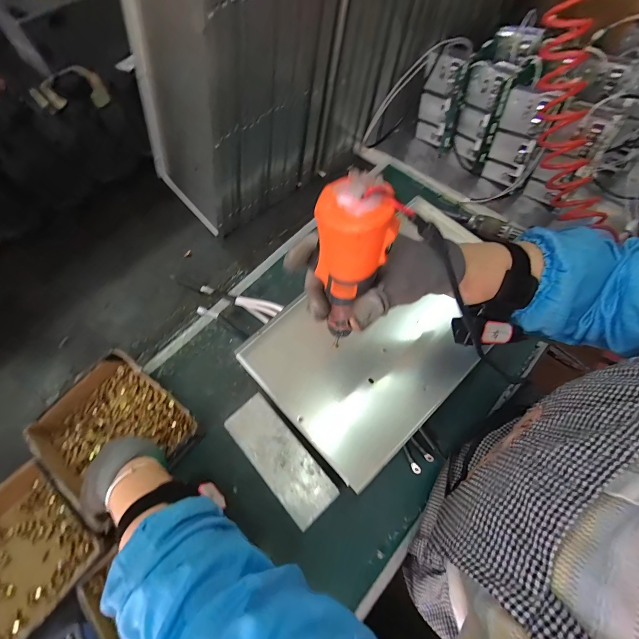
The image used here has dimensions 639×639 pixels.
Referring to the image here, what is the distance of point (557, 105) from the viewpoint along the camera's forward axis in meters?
0.60

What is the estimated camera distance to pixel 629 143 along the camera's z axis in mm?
701

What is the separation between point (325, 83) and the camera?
23.13 inches

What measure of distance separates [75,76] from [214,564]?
2.876 ft

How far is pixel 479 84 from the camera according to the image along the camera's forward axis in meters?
0.66

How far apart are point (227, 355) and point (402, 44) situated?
0.70 meters

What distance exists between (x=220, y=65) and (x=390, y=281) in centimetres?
41.3

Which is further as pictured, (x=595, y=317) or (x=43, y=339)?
(x=43, y=339)

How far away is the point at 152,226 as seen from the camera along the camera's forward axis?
746mm

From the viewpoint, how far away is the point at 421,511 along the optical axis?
0.47m

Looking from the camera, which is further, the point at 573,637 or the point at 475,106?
the point at 475,106

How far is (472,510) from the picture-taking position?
24.3 centimetres

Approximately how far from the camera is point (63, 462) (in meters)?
0.49

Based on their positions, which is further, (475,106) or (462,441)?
(475,106)

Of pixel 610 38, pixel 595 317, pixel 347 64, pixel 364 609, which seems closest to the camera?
pixel 595 317

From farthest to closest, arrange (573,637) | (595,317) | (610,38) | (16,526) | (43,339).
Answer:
(610,38)
(43,339)
(16,526)
(595,317)
(573,637)

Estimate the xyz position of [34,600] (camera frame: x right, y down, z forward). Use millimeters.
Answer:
(-375, 369, 430)

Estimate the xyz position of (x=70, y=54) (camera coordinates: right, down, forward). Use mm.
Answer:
(-617, -655, 810)

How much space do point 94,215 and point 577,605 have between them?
90.1 centimetres

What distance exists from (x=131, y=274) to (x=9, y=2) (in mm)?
794

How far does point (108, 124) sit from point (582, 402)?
94.6 centimetres

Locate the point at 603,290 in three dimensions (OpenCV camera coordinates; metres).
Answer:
(0.269, -0.028, 0.310)

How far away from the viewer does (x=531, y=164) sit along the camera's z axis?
2.235 ft
